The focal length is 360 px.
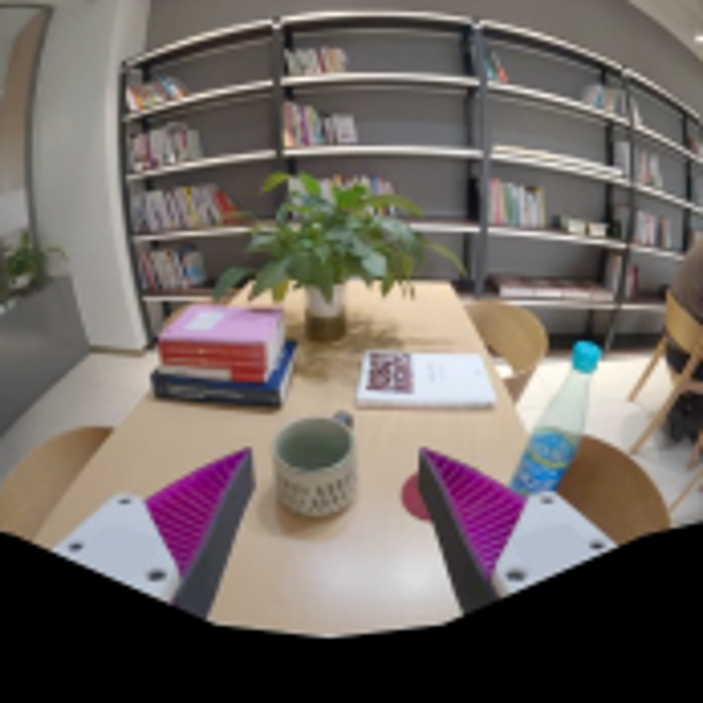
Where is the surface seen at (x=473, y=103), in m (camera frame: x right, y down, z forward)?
(0.750, -1.425, 1.619)

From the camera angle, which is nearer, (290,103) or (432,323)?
(432,323)

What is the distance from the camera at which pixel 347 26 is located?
1.392 m

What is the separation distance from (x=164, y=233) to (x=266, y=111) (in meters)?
0.991

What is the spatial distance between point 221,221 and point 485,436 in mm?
2005

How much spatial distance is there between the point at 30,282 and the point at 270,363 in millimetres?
2587

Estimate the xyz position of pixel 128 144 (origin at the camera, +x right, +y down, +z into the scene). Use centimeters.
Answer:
(-147.7, -134.2, 169.9)

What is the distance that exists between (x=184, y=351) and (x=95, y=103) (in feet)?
7.117

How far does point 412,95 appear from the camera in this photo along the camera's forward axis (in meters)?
1.667

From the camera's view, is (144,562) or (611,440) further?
(611,440)

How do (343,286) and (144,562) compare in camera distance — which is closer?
(144,562)

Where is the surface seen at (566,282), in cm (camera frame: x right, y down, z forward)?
(148.8, -43.2, 207.9)

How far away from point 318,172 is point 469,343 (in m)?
1.629

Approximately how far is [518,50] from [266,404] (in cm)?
242.6

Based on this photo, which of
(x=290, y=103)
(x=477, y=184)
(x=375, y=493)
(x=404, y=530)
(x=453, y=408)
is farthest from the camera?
(x=477, y=184)

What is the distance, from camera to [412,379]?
626 millimetres

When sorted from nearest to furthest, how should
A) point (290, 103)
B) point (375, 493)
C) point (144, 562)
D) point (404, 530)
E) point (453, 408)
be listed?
point (144, 562)
point (404, 530)
point (375, 493)
point (453, 408)
point (290, 103)

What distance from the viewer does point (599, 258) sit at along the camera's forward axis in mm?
2054

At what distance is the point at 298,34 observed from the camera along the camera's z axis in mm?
1485

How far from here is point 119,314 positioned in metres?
2.109

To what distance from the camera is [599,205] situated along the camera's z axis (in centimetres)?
184.1

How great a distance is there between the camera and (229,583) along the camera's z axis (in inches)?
11.93

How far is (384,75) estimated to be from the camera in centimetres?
138.1
